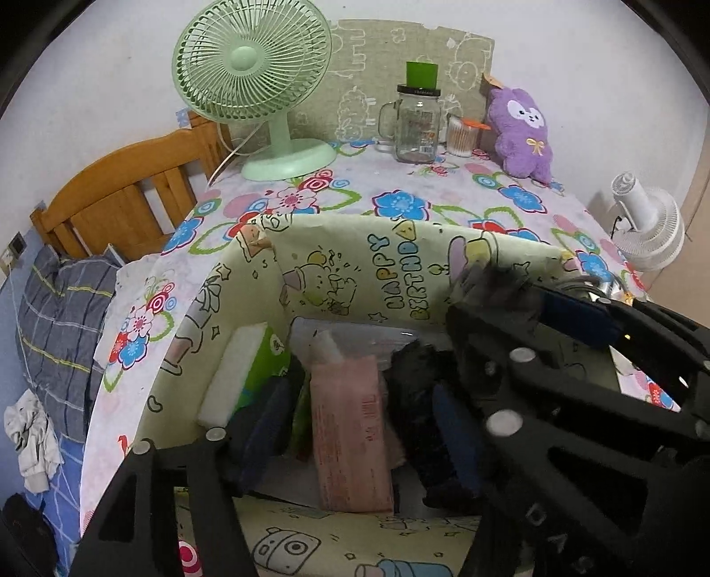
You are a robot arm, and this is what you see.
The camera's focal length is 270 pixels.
Prompt: Is the distance from the camera to point (x=517, y=343) greater than the distance to point (x=302, y=448)?
Response: no

Prompt: Which has the larger distance to the camera, point (x=151, y=299) or point (x=255, y=390)?
Response: point (x=151, y=299)

Prompt: How do point (x=255, y=202) and point (x=474, y=138) compare, which is closer to the camera?
Response: point (x=255, y=202)

